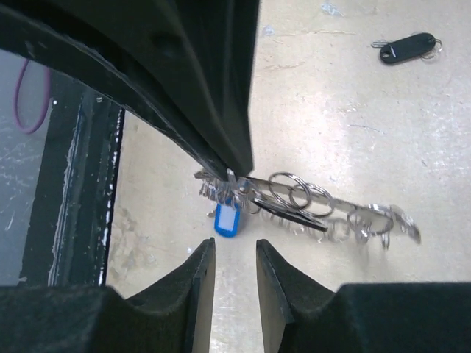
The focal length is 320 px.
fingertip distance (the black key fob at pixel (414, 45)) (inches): 11
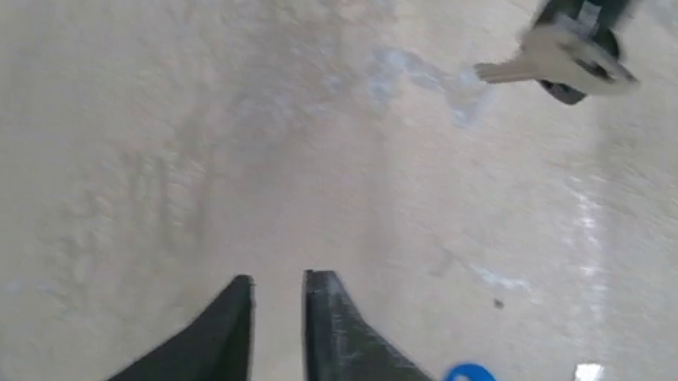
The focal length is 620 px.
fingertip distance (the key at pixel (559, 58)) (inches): 3
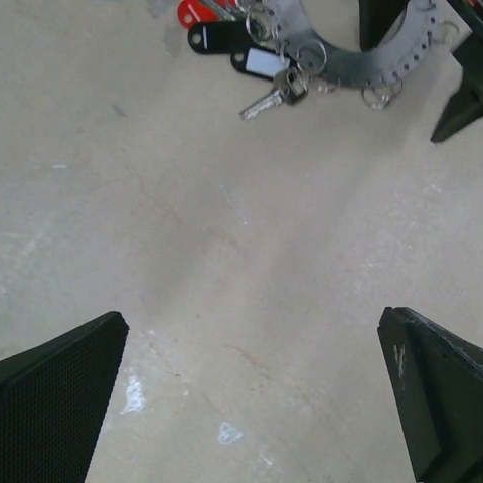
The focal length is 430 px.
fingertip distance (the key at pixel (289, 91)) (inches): 8
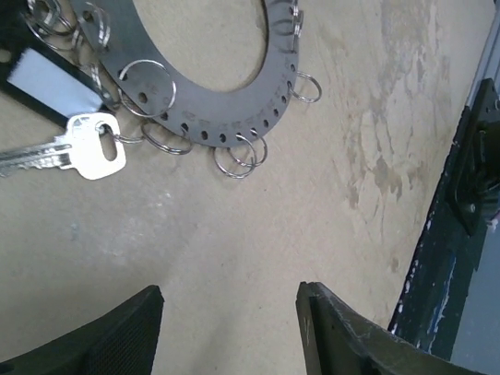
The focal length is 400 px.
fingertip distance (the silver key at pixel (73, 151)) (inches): 3
